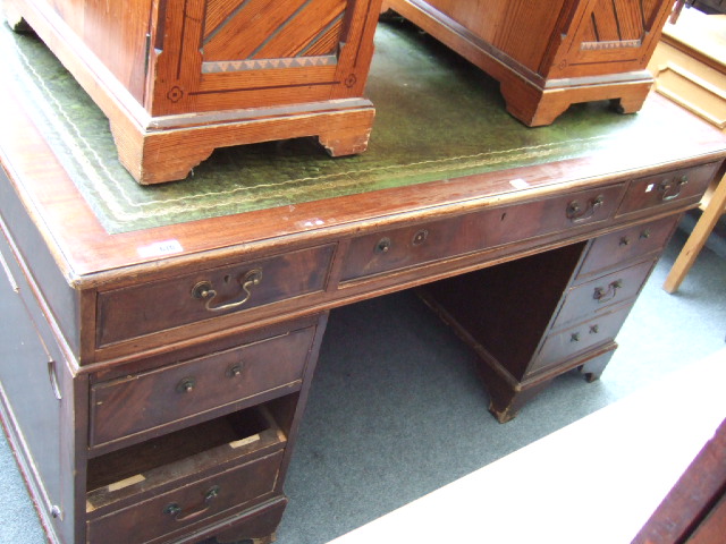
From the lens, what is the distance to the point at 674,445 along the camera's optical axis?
67cm

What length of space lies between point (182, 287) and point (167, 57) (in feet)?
1.03

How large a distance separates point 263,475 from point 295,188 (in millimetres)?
604

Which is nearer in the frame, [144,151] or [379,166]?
[144,151]

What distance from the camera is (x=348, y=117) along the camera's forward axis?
4.10ft

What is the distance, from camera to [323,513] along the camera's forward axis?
1680 millimetres

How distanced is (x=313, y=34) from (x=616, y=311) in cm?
129

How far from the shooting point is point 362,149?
4.31 feet

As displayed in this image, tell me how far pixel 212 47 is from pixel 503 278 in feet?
3.84

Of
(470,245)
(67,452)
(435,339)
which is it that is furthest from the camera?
(435,339)

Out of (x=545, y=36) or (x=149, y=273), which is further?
(x=545, y=36)

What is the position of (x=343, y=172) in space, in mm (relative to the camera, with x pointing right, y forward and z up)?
(-34, 1255, 169)

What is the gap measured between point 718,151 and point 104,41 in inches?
53.4

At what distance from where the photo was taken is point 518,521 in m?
0.62

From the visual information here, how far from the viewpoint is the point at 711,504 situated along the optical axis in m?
0.46

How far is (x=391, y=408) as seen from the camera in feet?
6.61

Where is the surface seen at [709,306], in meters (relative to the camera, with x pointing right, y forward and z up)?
(1.29, 2.75, -0.13)

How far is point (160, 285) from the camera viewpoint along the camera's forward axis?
99cm

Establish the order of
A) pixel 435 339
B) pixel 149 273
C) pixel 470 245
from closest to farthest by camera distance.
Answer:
pixel 149 273 < pixel 470 245 < pixel 435 339

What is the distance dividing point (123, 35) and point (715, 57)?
7.18ft

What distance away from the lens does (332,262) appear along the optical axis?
1166 millimetres

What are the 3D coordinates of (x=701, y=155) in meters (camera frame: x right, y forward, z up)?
(0.77, 1.67, 0.26)
